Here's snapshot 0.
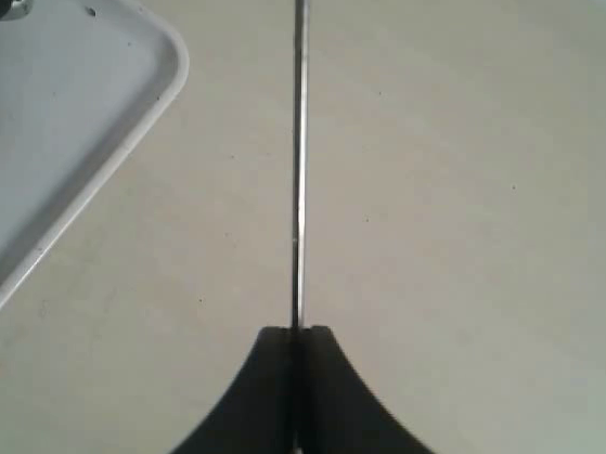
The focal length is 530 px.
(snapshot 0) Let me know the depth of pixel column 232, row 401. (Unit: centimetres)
8.6 cm

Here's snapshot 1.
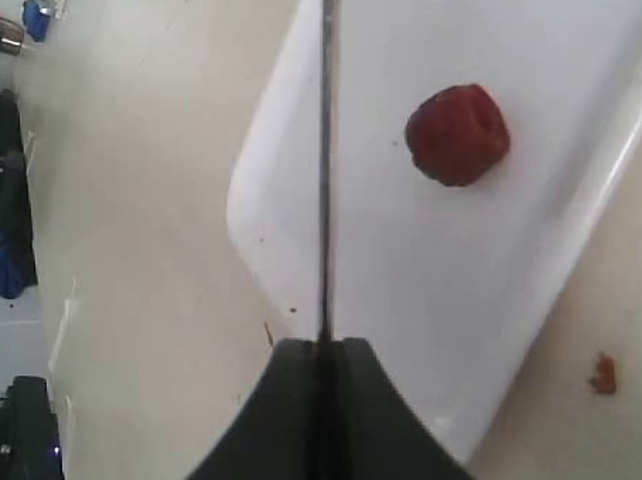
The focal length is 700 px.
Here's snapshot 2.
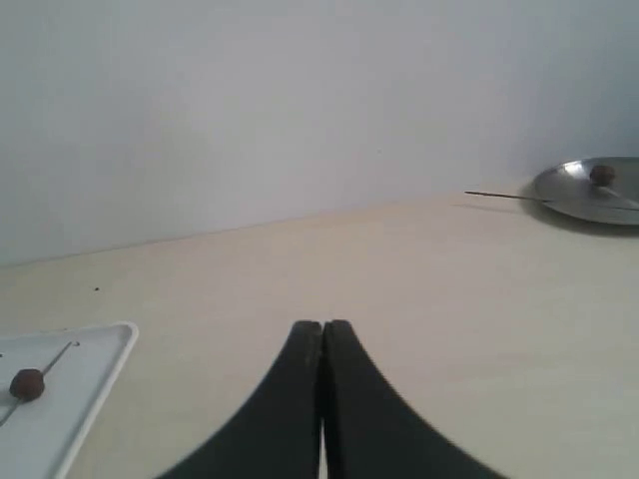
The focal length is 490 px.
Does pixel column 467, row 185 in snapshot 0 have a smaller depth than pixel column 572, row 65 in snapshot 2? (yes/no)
yes

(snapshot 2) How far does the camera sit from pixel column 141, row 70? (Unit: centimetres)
59.2 cm

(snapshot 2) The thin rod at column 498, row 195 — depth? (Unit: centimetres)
67.2 cm

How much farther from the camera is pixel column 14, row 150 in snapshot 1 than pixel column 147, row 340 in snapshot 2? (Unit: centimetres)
75.0 cm

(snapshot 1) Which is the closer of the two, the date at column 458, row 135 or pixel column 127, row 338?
the date at column 458, row 135

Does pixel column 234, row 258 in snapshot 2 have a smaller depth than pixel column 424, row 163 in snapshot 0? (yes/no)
no

